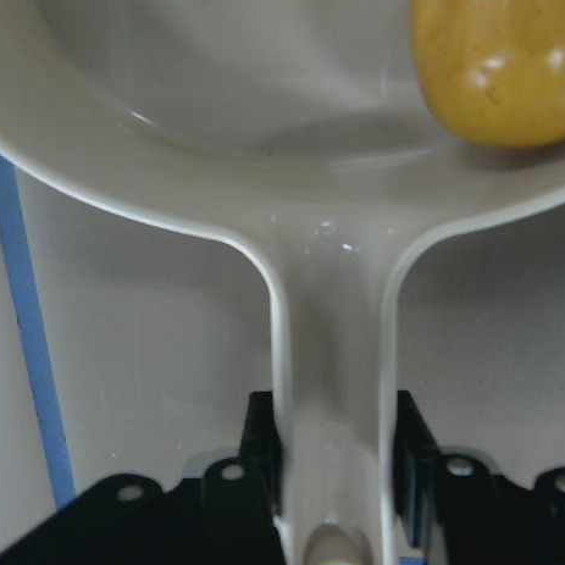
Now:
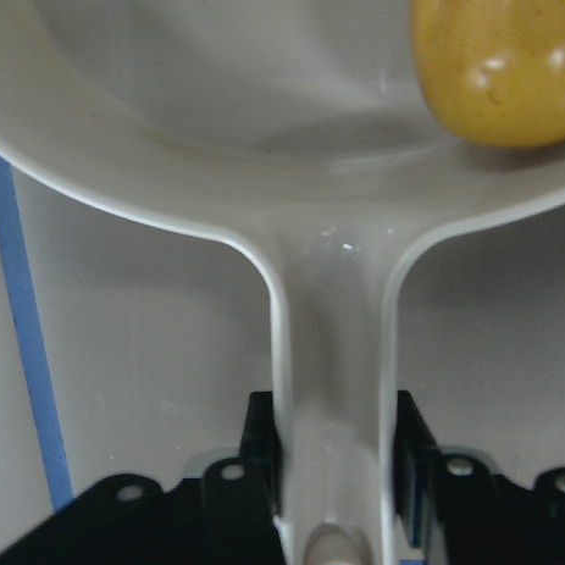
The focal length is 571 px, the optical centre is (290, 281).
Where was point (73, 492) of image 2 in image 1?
[76, 490]
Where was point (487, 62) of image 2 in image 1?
[487, 62]
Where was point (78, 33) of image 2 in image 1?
[81, 34]
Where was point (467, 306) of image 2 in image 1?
[467, 305]
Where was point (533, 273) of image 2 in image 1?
[533, 272]
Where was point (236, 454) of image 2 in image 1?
on the gripper
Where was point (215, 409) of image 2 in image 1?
[216, 407]
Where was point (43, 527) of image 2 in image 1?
on the gripper
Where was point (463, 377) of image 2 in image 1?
[462, 376]
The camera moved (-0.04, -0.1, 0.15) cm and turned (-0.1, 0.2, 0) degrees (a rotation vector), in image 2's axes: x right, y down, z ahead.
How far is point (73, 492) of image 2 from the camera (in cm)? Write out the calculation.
Same point in image 1: (76, 490)
Lens distortion: small
Without the rotation = (76, 490) rotated by (0.1, -0.2, 0) degrees = (74, 489)
Shift in y = 489 - 492 = -3 px, too small to triangulate
Depth: about 23.9 cm
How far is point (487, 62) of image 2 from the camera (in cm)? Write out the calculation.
Same point in image 1: (487, 62)
Lens distortion: small
Without the rotation = (487, 62) rotated by (0.1, -0.2, 0) degrees = (485, 61)
Shift in x = 485 - 487 = -2 px, too small to triangulate
Depth: about 13.3 cm
